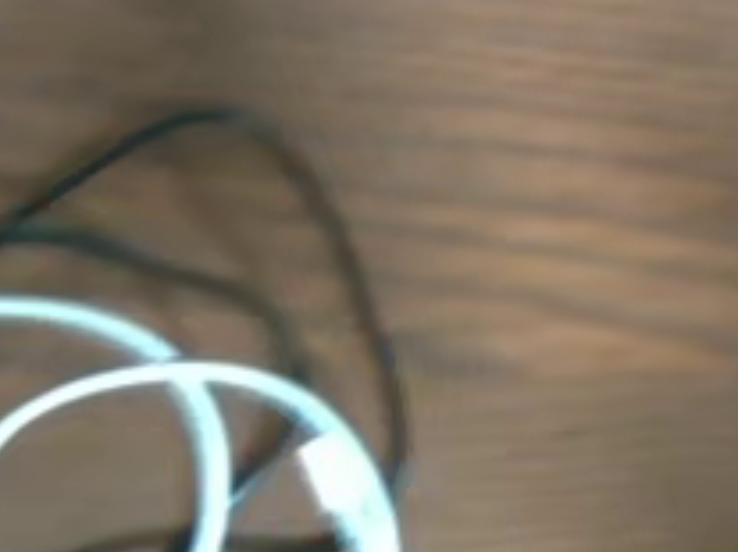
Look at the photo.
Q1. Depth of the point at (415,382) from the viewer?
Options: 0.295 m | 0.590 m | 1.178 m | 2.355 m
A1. 0.295 m

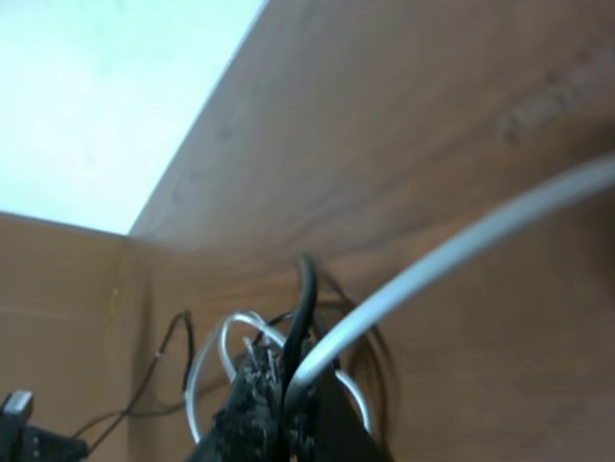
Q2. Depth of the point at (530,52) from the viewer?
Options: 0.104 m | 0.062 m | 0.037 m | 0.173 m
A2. 0.173 m

